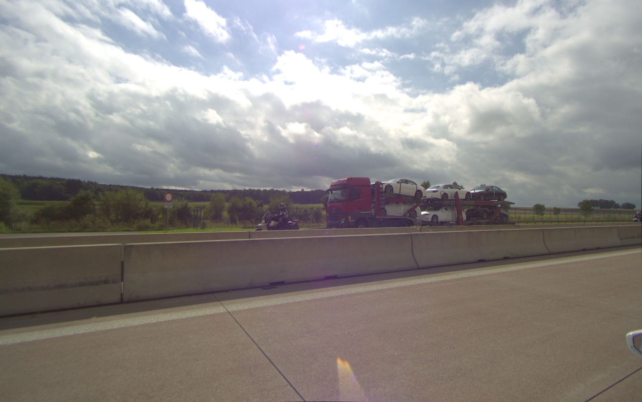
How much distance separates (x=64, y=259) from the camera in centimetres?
463

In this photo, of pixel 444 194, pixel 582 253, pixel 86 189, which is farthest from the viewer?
pixel 86 189

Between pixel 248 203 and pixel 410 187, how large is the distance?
52.4 meters

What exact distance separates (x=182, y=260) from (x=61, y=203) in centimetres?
6452

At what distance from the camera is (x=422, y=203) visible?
995 inches

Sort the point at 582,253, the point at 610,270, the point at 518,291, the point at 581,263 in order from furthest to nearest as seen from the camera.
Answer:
1. the point at 582,253
2. the point at 581,263
3. the point at 610,270
4. the point at 518,291

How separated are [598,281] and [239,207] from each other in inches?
2698

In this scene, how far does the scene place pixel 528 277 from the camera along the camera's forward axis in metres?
6.95

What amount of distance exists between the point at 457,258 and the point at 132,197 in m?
62.7

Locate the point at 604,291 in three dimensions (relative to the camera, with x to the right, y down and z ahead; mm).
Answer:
(4981, 1496, 5842)

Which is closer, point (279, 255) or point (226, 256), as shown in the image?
point (226, 256)

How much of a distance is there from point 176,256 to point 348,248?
3.40m

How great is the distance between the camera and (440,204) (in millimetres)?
29168

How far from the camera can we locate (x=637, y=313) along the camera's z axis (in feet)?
15.6

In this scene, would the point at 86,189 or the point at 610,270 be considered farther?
the point at 86,189

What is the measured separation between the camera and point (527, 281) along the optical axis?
6.49 meters

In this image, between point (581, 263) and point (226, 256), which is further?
point (581, 263)

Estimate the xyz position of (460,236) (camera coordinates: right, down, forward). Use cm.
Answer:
(375, 86, 898)

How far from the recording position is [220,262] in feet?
18.7

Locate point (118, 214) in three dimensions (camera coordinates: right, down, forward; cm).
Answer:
(-3627, 184, 5823)

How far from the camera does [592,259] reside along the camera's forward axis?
9428 millimetres

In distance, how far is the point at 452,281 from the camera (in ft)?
21.3

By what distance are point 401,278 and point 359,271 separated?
869mm
